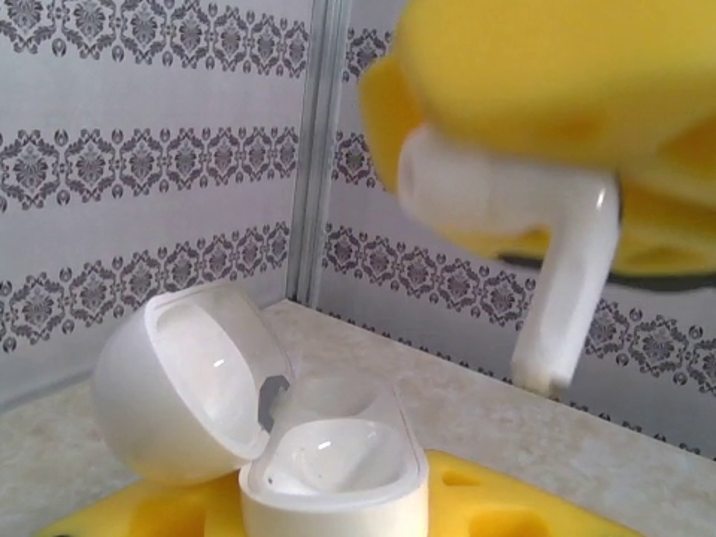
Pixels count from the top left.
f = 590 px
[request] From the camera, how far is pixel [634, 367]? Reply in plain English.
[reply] From the lens, pixel [634, 367] is about 66.7 cm away.
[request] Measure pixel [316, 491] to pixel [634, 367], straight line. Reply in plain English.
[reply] The 3D distance between pixel [316, 491] and pixel [634, 367] comes to 68.6 cm.
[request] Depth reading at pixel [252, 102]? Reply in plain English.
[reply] In camera coordinates, pixel [252, 102] has a depth of 71.7 cm.
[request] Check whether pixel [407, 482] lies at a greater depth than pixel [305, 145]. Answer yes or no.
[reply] No
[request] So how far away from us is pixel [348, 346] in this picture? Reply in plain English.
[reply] Pixel [348, 346] is at a depth of 71.6 cm.
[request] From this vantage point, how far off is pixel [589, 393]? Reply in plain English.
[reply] Along the camera's viewing axis, pixel [589, 393] is 69.8 cm out.
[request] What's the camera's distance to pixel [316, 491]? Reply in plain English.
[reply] The camera is separated from pixel [316, 491] by 6.3 cm.
